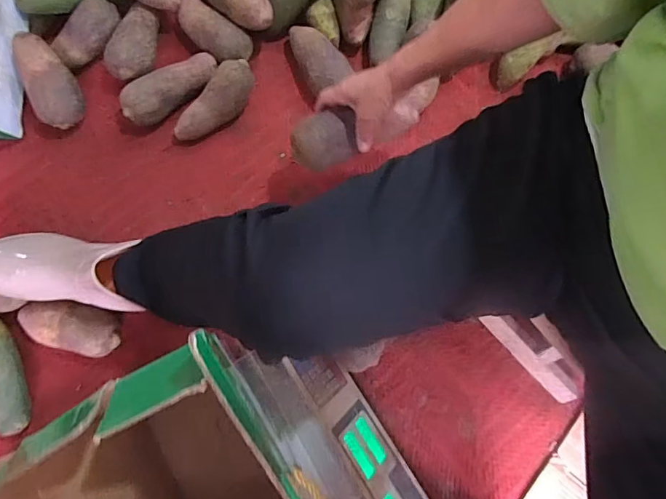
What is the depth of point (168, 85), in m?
0.70
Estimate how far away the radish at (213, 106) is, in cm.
72.3
